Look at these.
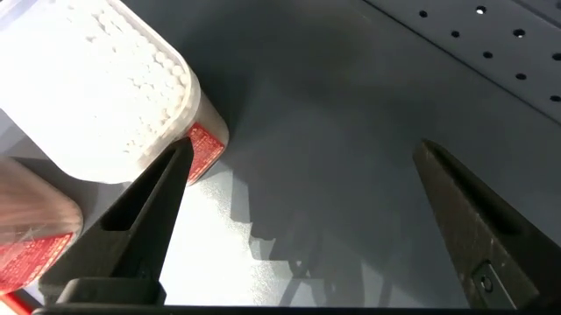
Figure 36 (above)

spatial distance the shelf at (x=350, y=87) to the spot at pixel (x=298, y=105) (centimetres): 3.7
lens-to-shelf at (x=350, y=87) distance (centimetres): 19.4
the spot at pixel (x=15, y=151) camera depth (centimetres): 19.4
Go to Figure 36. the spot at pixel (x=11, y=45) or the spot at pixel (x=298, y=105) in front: spot at pixel (x=11, y=45)
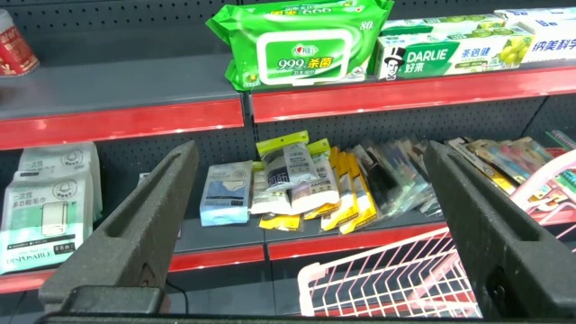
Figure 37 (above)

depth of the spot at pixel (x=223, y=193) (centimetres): 76.7
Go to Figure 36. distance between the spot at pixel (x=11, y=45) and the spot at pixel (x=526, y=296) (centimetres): 19.1
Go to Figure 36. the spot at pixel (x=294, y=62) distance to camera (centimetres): 19.6
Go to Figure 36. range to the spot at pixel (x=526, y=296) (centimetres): 6.5
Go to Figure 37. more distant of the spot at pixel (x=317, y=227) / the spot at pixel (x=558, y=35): spot at pixel (x=317, y=227)
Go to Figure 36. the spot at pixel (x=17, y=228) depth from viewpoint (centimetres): 13.6
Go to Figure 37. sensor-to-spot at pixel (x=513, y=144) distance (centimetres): 97.9
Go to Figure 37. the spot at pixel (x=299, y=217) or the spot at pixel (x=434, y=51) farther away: spot at pixel (x=299, y=217)
